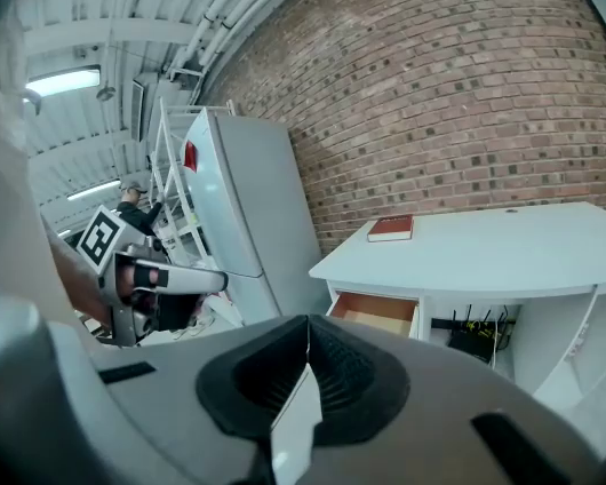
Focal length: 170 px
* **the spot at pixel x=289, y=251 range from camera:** 39.7 in
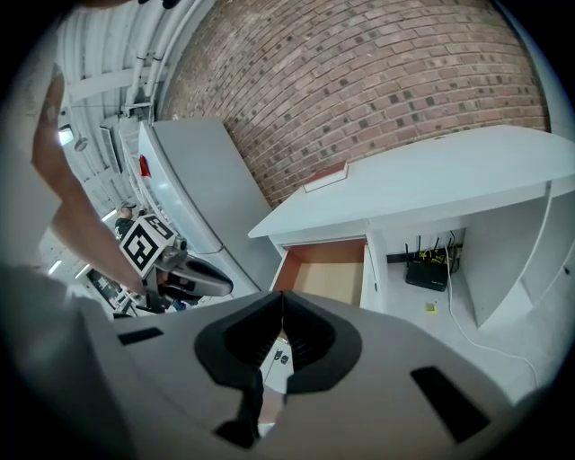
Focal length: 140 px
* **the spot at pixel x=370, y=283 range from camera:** 11.7 in
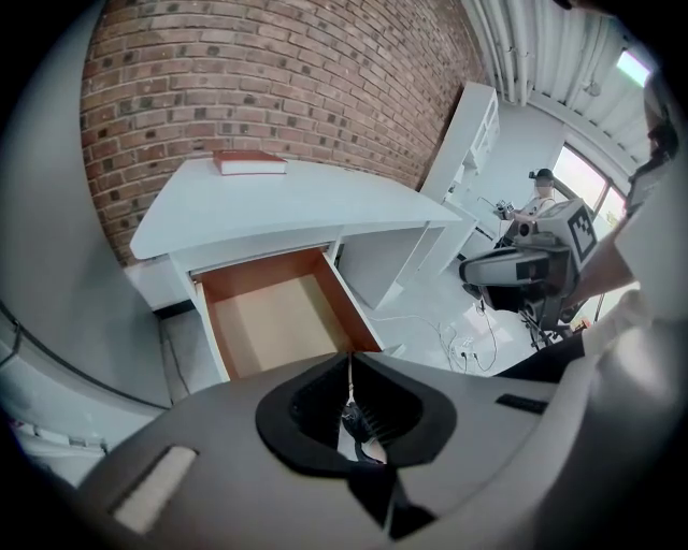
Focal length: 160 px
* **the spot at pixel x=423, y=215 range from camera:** 19.4 in
